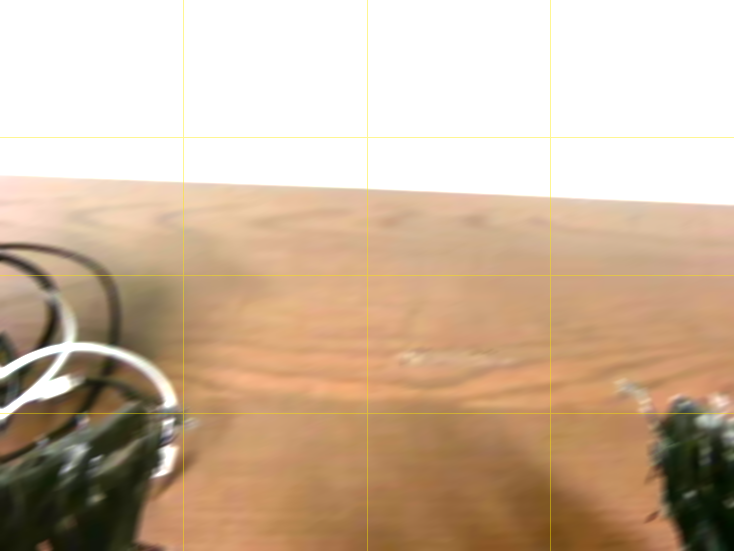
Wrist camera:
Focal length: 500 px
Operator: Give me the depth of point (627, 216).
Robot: 55.8 cm.
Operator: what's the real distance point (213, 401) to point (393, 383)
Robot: 11.8 cm.
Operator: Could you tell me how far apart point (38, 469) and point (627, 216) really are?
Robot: 60.6 cm.
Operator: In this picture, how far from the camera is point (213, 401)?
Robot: 32.5 cm.
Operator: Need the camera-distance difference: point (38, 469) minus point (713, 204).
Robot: -52.3 cm.
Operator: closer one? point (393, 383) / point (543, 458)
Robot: Point (543, 458).
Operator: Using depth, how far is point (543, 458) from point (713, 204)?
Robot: 49.7 cm.
